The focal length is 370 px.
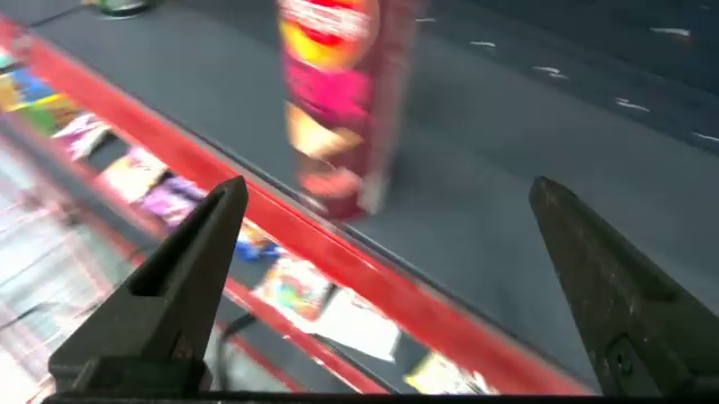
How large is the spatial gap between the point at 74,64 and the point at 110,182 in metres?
0.481

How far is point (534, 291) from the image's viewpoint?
0.860 ft

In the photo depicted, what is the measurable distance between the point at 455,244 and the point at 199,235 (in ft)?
0.712

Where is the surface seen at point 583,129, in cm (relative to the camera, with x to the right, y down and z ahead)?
(22.9, -7.4, 37.9)

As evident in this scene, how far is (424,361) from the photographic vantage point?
0.610 meters

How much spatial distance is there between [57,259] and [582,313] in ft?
4.725

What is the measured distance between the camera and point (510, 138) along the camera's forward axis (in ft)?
1.175

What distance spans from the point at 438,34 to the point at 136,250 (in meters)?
1.081

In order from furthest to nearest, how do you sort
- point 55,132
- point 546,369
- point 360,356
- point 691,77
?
point 55,132
point 360,356
point 691,77
point 546,369

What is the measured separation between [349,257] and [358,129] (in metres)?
0.116

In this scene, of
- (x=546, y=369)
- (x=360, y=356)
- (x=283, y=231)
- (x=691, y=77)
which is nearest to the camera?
(x=546, y=369)

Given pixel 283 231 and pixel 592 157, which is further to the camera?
pixel 592 157

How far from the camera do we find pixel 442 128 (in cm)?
35.5

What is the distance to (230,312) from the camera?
1017 mm

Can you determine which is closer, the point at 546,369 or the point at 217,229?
the point at 217,229

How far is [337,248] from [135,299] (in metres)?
0.198

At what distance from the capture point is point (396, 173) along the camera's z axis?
0.314m

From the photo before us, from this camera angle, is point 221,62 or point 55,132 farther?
point 55,132

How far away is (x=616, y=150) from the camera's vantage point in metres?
0.364

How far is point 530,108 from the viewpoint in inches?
15.33

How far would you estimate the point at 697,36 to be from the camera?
1.068 ft

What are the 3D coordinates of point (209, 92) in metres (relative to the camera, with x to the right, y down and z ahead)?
(-0.143, -0.104, 0.350)

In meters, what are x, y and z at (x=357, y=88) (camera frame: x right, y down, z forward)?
(-0.001, -0.048, 0.155)
